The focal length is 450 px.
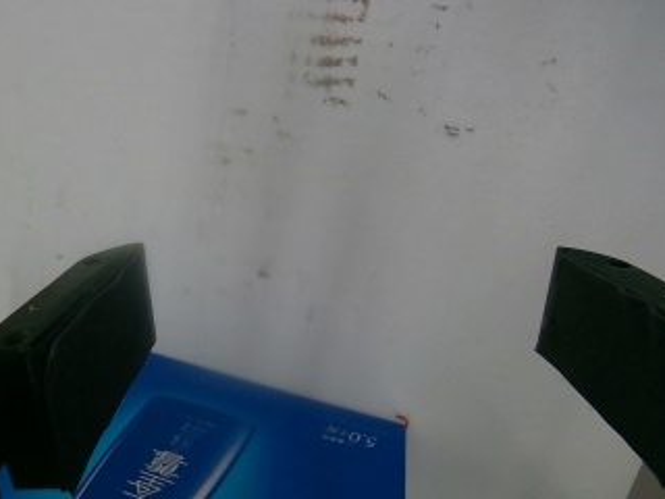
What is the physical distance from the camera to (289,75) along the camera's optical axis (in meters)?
0.264

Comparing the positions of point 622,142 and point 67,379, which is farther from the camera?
point 622,142

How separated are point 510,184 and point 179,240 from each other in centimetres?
20.8

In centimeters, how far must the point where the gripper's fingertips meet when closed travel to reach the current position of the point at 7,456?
7.5

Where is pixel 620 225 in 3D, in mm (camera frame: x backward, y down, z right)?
(-259, -13, 159)

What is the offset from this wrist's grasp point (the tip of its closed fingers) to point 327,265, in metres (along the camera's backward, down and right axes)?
(-0.173, 0.002, -0.005)

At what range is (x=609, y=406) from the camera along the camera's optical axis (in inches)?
3.11

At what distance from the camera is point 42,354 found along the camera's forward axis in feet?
0.202

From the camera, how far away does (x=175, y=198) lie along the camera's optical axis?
0.291 m

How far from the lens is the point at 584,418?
11.30 inches

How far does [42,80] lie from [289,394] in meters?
0.268

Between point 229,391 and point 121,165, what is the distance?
6.59 inches

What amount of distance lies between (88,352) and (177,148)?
9.20 inches

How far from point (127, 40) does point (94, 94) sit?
0.042 m

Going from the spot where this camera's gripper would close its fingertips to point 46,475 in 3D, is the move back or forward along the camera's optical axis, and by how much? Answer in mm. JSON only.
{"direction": "back", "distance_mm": 48}

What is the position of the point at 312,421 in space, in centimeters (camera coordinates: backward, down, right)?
(-28.5, 10.8, -1.3)

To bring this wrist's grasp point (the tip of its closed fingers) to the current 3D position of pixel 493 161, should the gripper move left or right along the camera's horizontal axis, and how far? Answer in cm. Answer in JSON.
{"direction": "right", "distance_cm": 8.8}

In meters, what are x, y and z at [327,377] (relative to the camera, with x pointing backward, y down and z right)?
(-0.304, 0.086, -0.004)

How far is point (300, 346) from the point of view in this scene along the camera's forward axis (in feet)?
0.989

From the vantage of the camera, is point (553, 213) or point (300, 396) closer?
point (553, 213)

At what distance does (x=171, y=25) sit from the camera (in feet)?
0.874

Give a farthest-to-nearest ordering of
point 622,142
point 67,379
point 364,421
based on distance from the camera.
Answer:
point 364,421, point 622,142, point 67,379

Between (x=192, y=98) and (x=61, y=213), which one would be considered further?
(x=61, y=213)

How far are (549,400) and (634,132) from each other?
0.162 meters

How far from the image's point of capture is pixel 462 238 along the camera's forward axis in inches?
10.69

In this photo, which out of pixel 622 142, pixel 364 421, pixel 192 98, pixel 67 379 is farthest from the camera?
pixel 364 421

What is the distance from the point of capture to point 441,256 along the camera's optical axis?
0.276m
